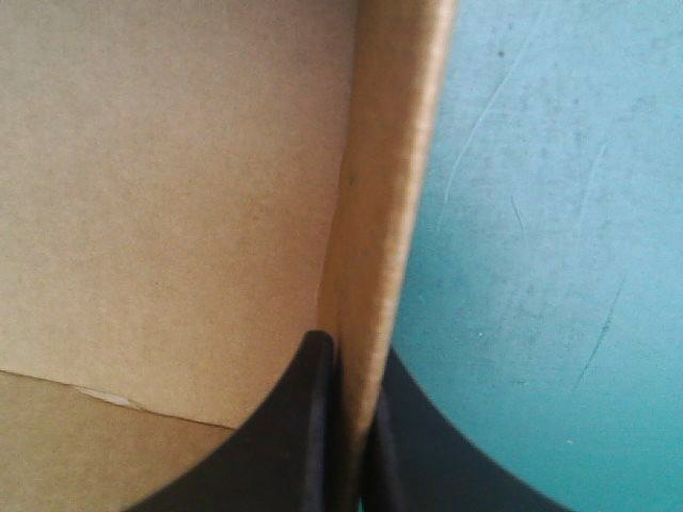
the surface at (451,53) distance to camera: 18.7 centimetres
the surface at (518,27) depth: 18.4 centimetres
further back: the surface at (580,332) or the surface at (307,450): the surface at (580,332)
